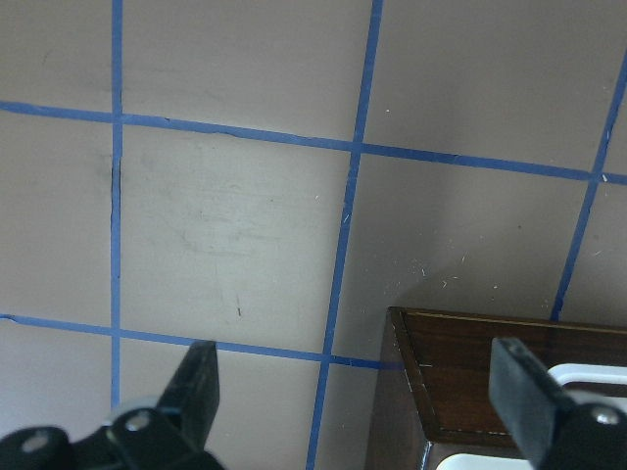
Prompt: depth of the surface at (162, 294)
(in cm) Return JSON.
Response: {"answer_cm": 50.2}

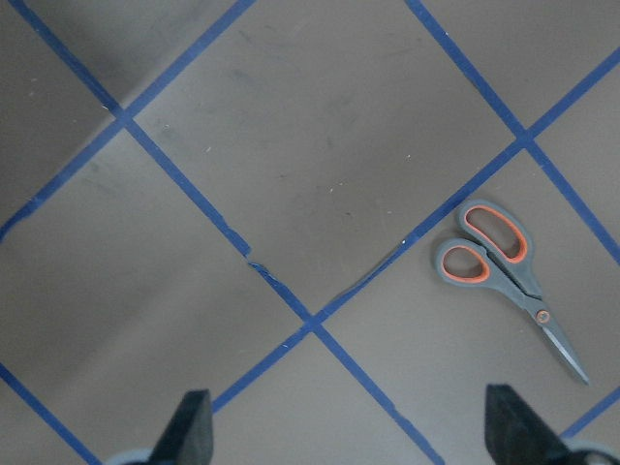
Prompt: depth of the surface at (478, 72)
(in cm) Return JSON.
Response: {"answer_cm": 36.8}

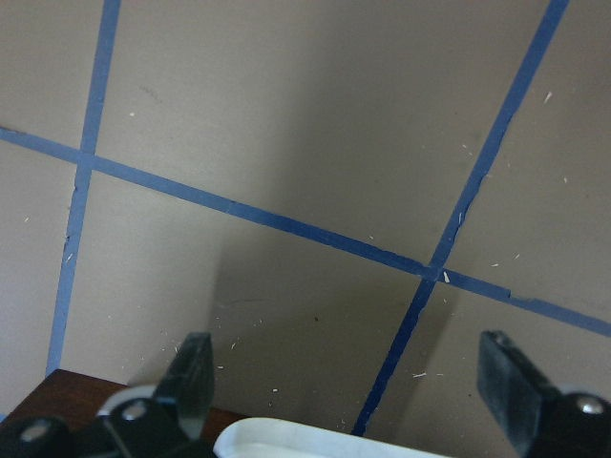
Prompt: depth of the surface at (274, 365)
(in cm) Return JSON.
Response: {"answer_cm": 32.9}

